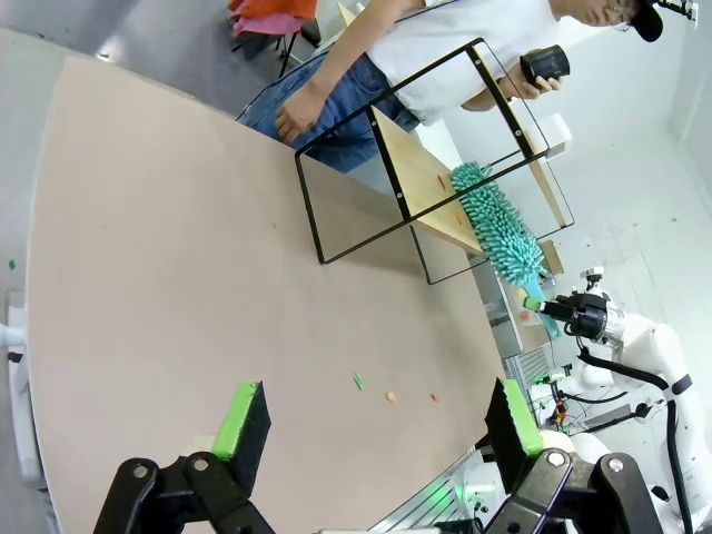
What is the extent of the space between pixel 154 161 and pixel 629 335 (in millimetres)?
835

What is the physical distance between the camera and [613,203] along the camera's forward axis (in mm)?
3633

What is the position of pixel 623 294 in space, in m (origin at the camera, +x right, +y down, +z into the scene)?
(2.621, 0.065, 3.483)

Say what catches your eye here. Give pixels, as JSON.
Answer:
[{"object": "shelf", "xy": [428, 184]}]

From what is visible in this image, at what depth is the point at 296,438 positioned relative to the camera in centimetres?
44.0

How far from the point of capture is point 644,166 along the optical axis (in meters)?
3.45

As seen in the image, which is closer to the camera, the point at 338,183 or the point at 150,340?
the point at 150,340

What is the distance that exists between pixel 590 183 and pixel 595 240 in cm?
64.8

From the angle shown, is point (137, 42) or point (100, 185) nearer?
point (100, 185)

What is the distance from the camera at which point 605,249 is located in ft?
11.94

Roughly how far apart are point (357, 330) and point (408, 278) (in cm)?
30.0

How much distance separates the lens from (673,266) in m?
3.21

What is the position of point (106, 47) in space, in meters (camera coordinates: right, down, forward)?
(-0.971, -0.905, 1.093)

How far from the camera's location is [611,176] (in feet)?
11.99

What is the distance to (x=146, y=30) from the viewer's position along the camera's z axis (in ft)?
4.29

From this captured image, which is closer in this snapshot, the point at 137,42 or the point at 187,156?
the point at 187,156

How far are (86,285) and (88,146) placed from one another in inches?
6.38

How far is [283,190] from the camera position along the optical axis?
2.017 feet
